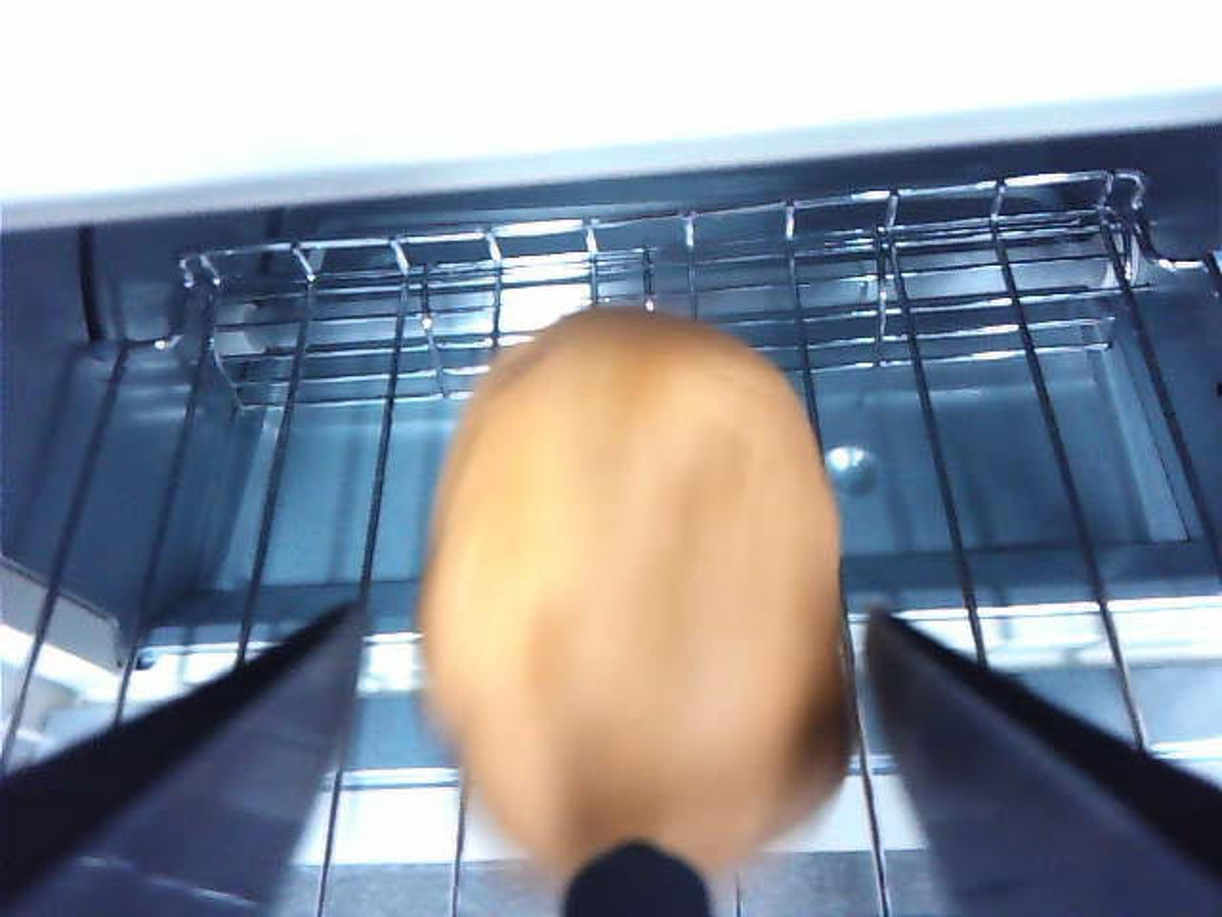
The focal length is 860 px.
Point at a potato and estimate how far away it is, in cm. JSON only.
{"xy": [640, 595], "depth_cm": 8.0}
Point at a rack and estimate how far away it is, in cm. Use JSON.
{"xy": [993, 287], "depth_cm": 25.1}
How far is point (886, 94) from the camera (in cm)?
6.6
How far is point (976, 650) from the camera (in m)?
0.193
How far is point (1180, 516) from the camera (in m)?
0.215
